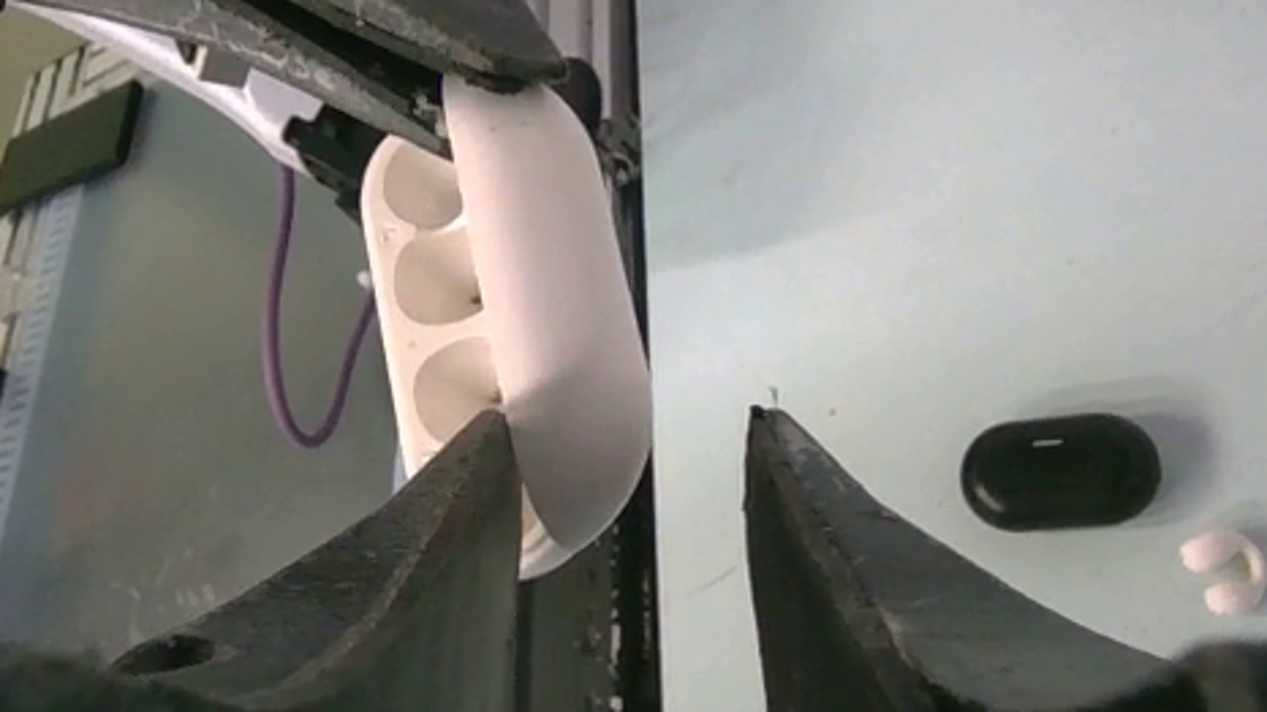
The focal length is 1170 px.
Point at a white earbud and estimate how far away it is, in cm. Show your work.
Location: (1216, 547)
Endpoints: (1209, 532), (1253, 610)
Size in the image = sqrt((1253 - 1209)^2 + (610 - 532)^2) = 90 px
True size: about 2.7 cm
Distance from the camera = focal length * true size / size in the image = 1170 * 2.7 / 90 = 35.1 cm
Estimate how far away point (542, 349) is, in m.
0.138
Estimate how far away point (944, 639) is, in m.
0.076
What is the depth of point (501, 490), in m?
0.125
